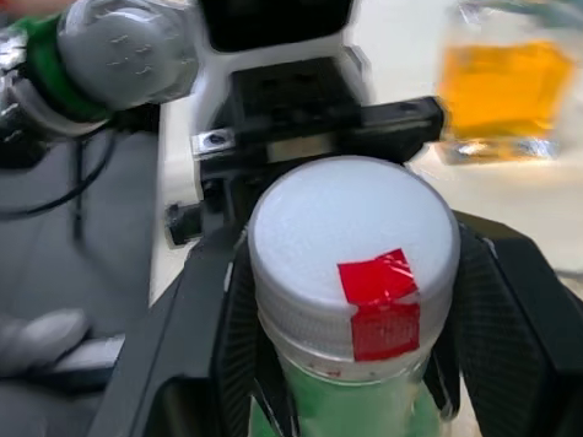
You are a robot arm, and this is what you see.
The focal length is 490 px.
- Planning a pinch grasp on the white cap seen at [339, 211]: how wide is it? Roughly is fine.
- 0.03 meters
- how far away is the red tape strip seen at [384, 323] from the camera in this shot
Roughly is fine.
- 0.07 meters
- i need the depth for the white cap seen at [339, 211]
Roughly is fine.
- 0.08 meters
